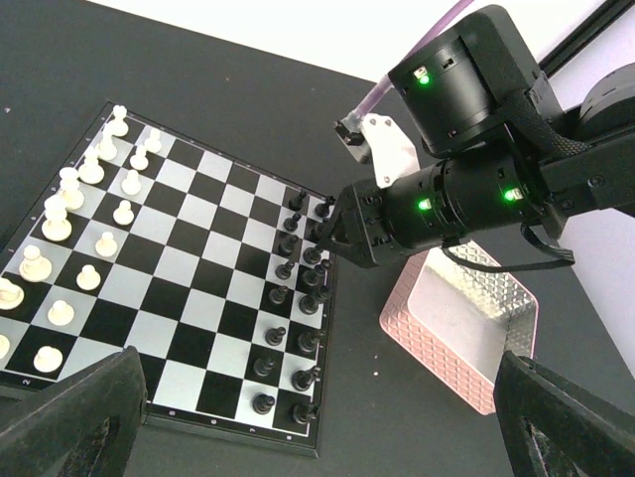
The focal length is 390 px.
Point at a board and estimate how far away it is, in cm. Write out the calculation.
Location: (198, 278)
Endpoints: (9, 241), (331, 307)
Size in the image = sqrt((331 - 9)**2 + (307 - 241)**2) = 329 px
True size ~ 27.7 cm
Depth = focal length * true size / size in the image = 390 * 27.7 / 329 = 32.8 cm
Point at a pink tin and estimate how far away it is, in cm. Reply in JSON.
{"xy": [466, 328], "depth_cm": 49.6}
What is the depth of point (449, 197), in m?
0.251
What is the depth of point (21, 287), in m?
0.276
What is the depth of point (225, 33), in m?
0.573
